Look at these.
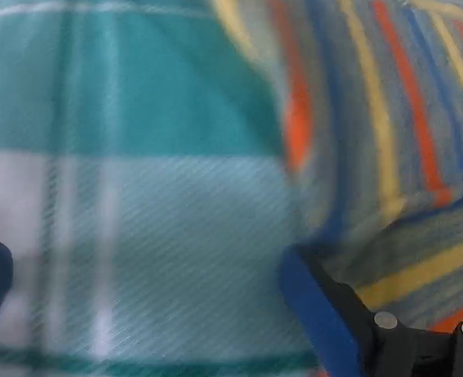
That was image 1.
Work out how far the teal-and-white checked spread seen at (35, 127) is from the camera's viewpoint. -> Approx. 11.1 cm.
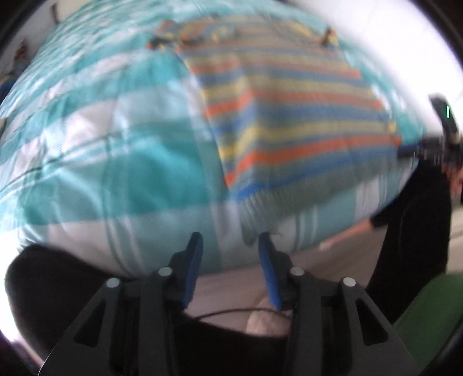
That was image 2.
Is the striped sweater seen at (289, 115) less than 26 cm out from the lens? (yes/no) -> Yes.
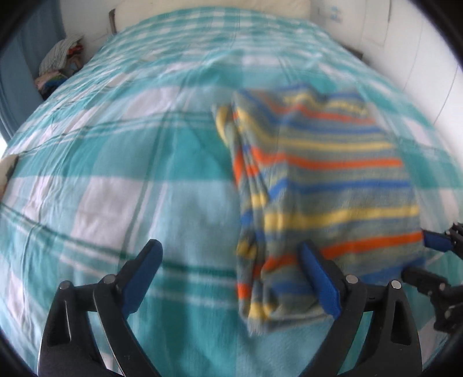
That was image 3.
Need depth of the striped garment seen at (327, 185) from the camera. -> Approx. 14.0 cm.
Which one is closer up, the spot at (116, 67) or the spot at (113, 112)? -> The spot at (113, 112).
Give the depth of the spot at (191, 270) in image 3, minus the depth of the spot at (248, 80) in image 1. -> -2.6 cm.
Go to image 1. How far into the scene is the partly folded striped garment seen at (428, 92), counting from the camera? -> Approx. 16.1 cm.
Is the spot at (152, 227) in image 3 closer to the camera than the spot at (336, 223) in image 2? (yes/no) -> Yes.
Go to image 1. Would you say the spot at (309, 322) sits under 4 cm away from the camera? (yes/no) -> No.
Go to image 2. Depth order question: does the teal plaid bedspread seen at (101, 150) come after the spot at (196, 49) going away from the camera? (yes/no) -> No.
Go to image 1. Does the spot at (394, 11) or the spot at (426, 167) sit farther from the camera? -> The spot at (394, 11).
